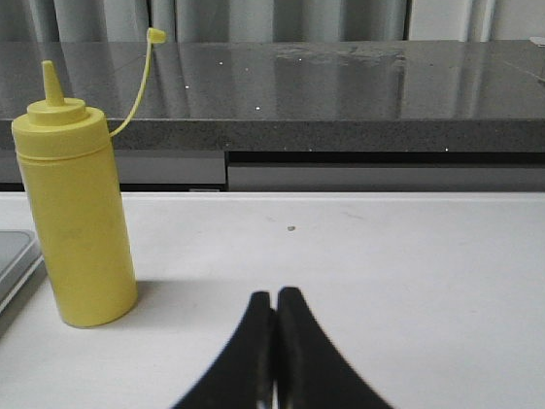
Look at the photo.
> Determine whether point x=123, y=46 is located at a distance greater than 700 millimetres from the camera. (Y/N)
Y
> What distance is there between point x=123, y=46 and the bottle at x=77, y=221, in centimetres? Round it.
about 81 centimetres
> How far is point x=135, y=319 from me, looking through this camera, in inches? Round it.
about 15 inches
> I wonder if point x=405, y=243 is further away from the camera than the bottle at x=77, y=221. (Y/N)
Y
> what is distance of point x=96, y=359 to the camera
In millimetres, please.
about 353 millimetres
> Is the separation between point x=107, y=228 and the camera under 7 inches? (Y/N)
N
